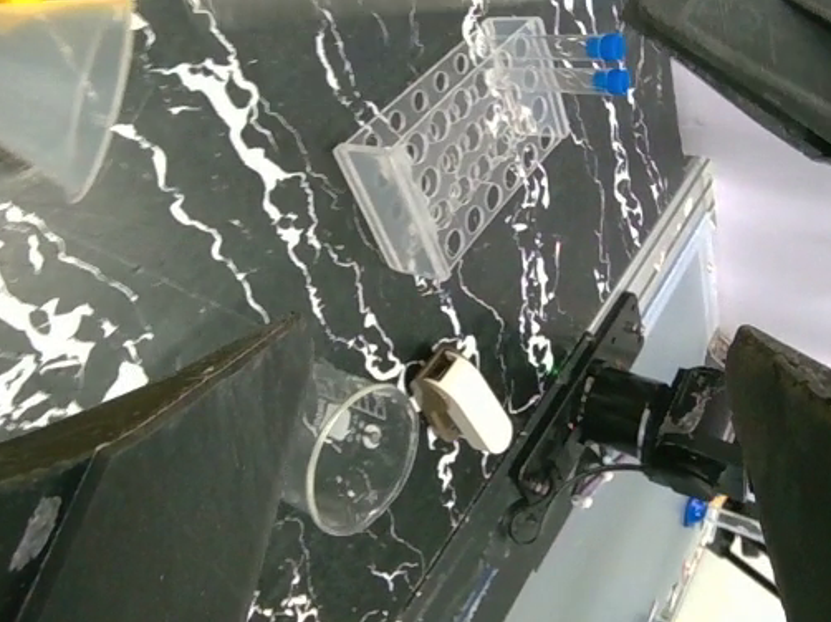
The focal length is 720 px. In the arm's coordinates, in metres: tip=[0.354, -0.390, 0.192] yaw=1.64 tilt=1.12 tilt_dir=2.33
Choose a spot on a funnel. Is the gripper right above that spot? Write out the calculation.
Funnel: at (17, 65)
Where the gripper would land: (81, 220)
Offset right in the picture ≈ -0.012 m
Offset up in the picture ≈ 0.051 m
Picture right, in the arm's axes = (cos(yaw), sin(yaw)) = (cos(1.64), sin(1.64)) = (-0.069, 0.998)
Picture up, in the arm's axes = (-sin(yaw), cos(yaw)) = (-0.998, -0.069)
Move = offset right × picture right + offset up × picture up = -0.012 × (-0.069, 0.998) + 0.051 × (-0.998, -0.069) = (-0.050, -0.015) m
Target = tip + move = (0.354, -0.390) + (-0.050, -0.015) = (0.304, -0.405) m
Length of the move = √((-0.050)² + (-0.015)²) = 0.052 m
Lined up (within 0.02 m)? 0.052 ≥ 0.02, so no
